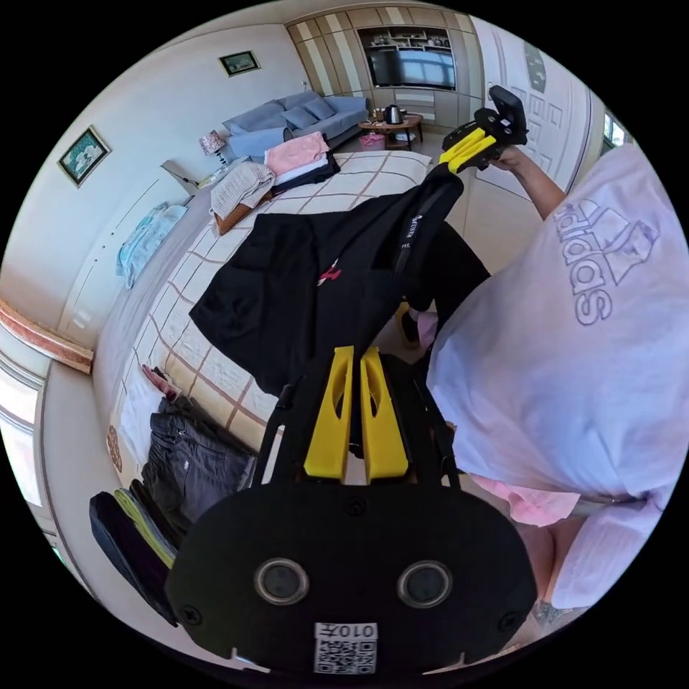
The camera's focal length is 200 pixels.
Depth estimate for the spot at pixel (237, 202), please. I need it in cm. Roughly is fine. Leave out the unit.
61

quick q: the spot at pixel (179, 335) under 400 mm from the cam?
Nope

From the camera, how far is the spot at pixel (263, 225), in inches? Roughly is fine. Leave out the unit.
22

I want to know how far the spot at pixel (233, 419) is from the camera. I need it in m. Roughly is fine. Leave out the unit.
0.40

